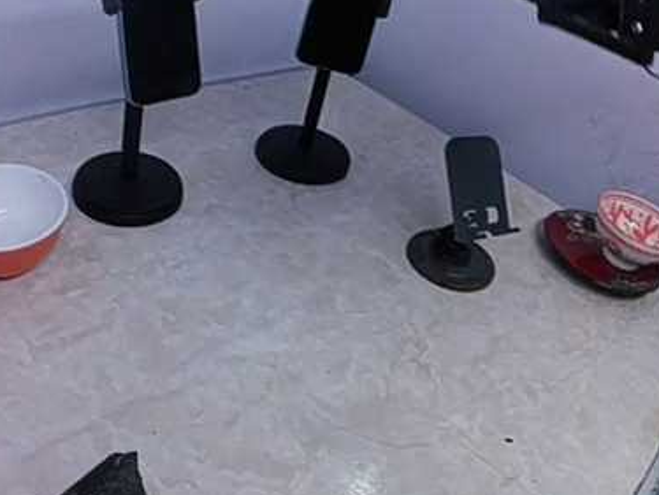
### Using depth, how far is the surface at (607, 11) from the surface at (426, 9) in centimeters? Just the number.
63.4

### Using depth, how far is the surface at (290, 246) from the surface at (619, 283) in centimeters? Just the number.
36.7

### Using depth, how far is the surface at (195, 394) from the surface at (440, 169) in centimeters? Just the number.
47.7

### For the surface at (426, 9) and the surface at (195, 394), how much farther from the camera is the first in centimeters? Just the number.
48.6

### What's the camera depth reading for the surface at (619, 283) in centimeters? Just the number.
64.6

